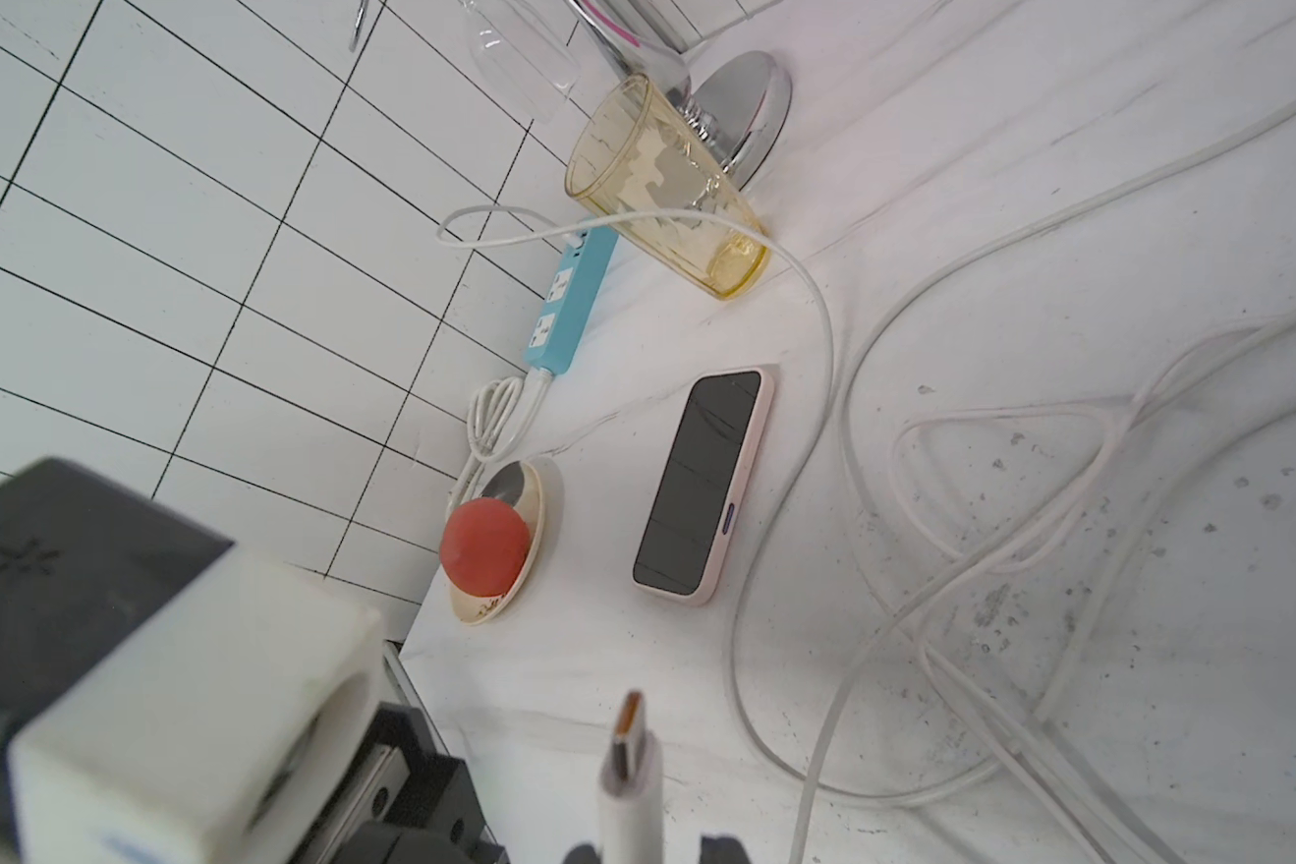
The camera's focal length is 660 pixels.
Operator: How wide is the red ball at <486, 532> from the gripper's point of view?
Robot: 72mm.
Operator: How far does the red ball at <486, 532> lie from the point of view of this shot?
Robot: 565mm.
